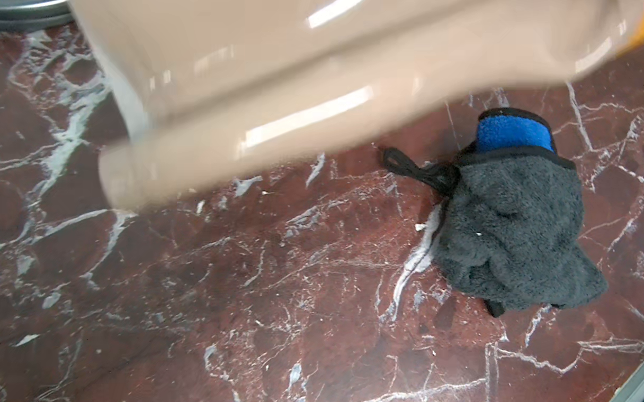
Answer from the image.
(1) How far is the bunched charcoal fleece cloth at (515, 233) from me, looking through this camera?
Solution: 0.240 m
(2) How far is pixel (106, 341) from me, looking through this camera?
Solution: 0.236 m
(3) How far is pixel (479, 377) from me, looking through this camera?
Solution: 0.272 m
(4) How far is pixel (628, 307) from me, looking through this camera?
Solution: 0.314 m
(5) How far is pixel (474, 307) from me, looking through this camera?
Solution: 0.290 m
